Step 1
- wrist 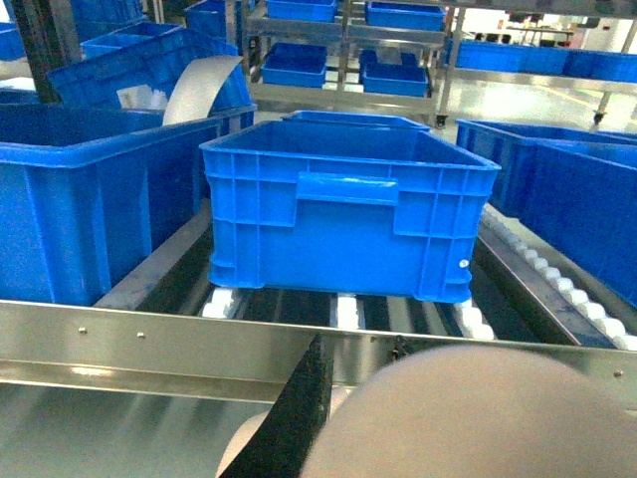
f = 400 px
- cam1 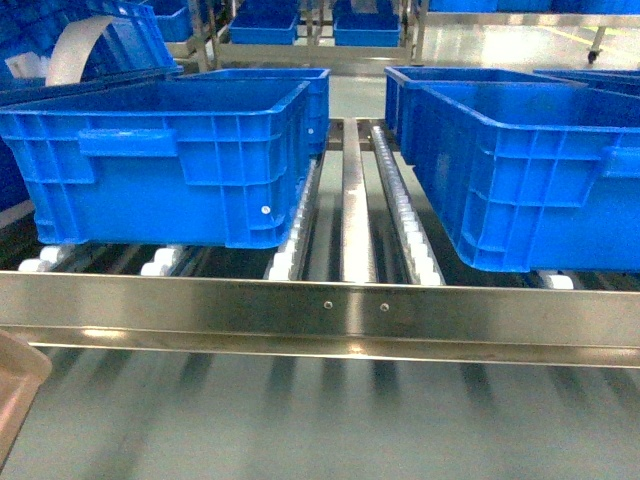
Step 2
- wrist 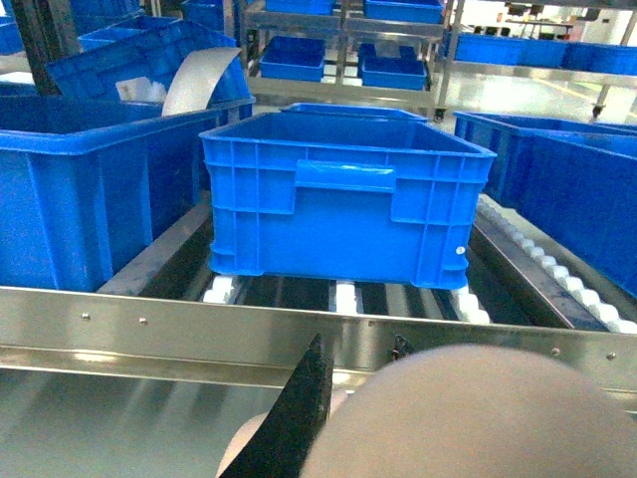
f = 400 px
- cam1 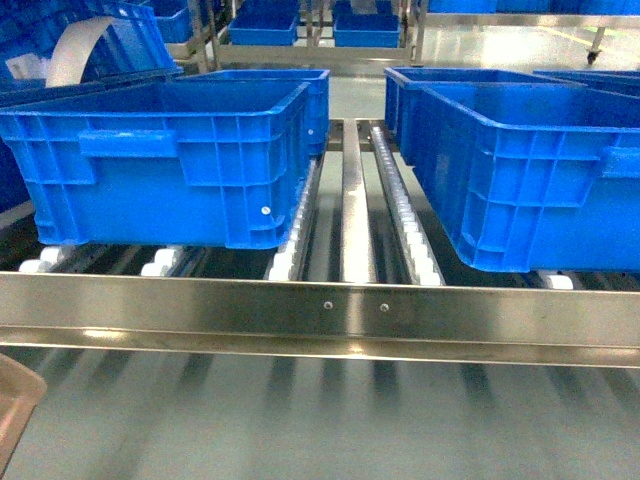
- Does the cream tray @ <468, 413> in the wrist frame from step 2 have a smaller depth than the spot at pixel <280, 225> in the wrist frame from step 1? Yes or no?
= yes
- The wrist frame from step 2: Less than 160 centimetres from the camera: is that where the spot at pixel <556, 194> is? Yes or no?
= yes
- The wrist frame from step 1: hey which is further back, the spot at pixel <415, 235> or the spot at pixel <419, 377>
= spot at pixel <415, 235>
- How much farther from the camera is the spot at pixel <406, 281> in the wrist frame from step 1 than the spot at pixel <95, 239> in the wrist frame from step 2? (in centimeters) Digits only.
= 7.4
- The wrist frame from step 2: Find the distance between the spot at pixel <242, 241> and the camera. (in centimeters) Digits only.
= 47.1
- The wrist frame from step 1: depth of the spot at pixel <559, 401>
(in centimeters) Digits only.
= 6.4
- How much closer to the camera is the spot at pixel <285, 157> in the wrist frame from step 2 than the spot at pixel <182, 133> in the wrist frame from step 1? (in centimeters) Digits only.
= 14.0
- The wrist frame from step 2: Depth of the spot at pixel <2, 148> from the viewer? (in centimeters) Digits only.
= 33.8
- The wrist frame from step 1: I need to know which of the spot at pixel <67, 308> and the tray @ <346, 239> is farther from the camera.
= tray @ <346, 239>
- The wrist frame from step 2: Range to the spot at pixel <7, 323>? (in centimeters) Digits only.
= 39.7
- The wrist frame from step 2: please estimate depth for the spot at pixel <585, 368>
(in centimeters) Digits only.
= 40.5
